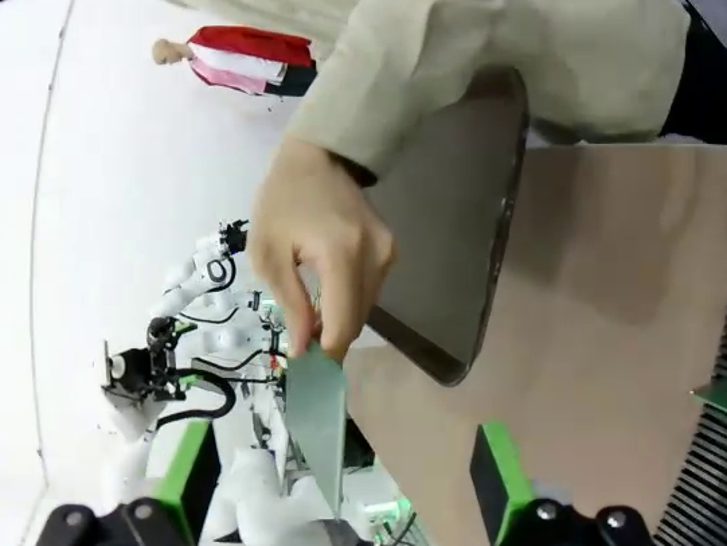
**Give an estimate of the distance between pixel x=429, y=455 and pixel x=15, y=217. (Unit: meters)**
About 3.236 m.

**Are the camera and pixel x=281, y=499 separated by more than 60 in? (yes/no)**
No.

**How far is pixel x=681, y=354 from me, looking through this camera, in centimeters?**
About 34.5 cm.

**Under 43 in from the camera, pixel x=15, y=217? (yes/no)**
No.

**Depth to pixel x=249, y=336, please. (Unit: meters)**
About 2.083 m.

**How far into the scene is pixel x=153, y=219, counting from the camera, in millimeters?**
About 3091 mm.

